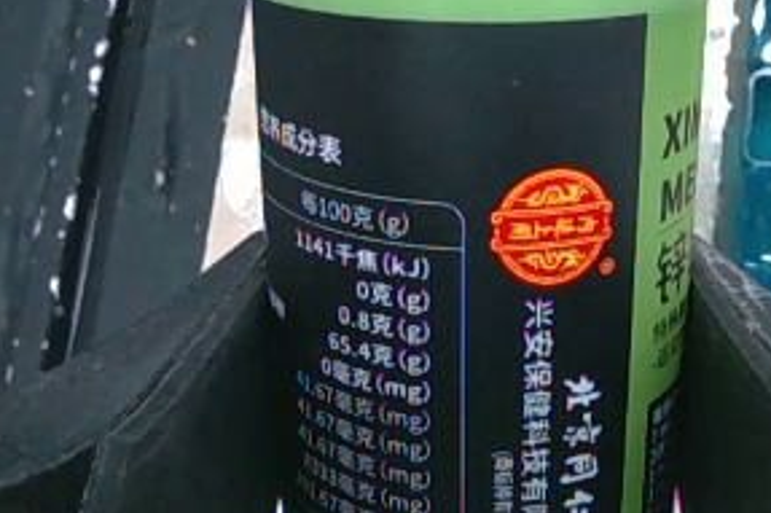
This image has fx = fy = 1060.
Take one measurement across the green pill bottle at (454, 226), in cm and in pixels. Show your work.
Real span ≈ 4.5 cm
Edges: (267, 226), (691, 226)
Span in pixels = 691 − 267 = 424 px
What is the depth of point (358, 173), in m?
0.101
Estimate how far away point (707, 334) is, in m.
0.117
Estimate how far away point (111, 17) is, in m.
0.329
